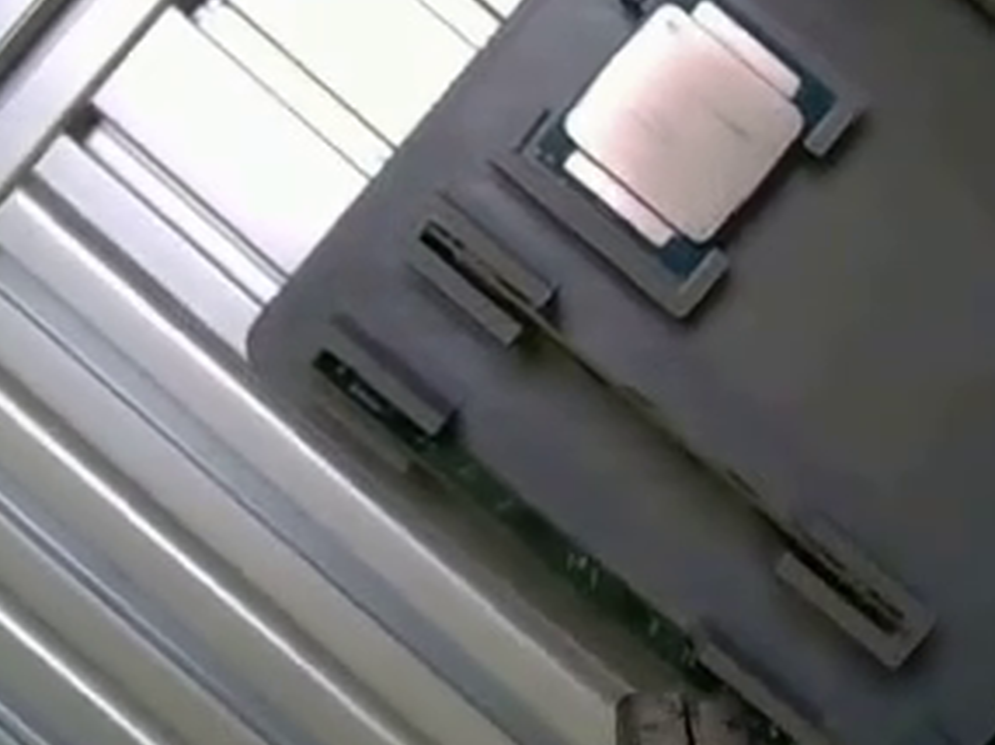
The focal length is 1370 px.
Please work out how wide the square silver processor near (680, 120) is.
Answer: Approx. 1.7 inches
